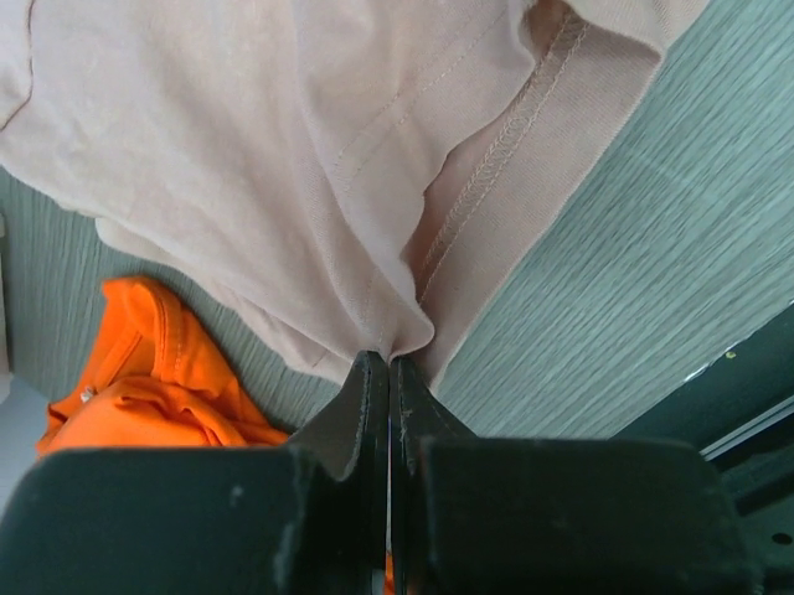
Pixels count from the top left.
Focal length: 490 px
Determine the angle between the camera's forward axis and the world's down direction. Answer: 36°.
